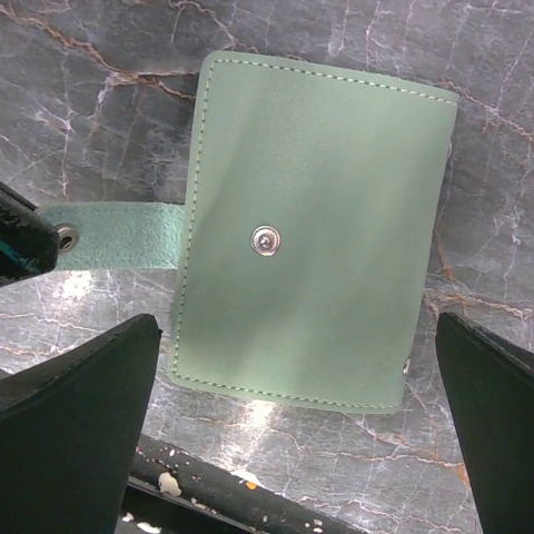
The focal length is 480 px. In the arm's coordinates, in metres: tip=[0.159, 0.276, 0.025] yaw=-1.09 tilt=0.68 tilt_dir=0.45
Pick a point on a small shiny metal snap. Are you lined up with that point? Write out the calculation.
Small shiny metal snap: pixel (266, 238)
Spot straight below the gripper: (297, 323)
Gap right in the image ~ -0.009 m
Gap up in the image ~ 0.027 m
Image right, in the arm's axes = (cos(yaw), sin(yaw)) = (cos(-1.09), sin(-1.09)) = (0.462, -0.887)
Image up, in the arm's axes = (-sin(yaw), cos(yaw)) = (0.887, 0.462)
Move = gap right * image right + gap up * image up = -0.009 * (0.462, -0.887) + 0.027 * (0.887, 0.462) = (0.020, 0.020) m
New position = tip + move = (0.159, 0.276) + (0.020, 0.020) = (0.179, 0.296) m
Distance to move = sqrt(0.020**2 + 0.020**2) = 0.028 m
Lined up (within 0.02 m)? 0.028 >= 0.02, so no
